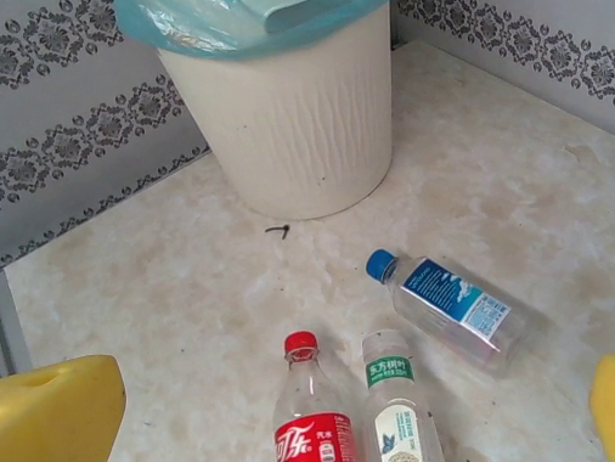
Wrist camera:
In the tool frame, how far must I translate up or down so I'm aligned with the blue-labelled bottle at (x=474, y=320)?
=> 20.1cm down
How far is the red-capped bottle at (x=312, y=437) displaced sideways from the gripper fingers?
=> 3.2cm left
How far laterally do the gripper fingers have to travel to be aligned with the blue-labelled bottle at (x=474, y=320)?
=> 10.3cm right
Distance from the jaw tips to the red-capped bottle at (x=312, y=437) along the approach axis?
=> Roughly 17.5cm
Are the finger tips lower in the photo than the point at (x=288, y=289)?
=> Yes
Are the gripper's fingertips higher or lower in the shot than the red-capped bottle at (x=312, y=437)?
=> Higher
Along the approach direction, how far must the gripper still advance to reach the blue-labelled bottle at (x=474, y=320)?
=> Roughly 25.5cm
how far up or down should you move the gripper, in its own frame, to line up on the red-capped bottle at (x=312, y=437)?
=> 24.4cm down
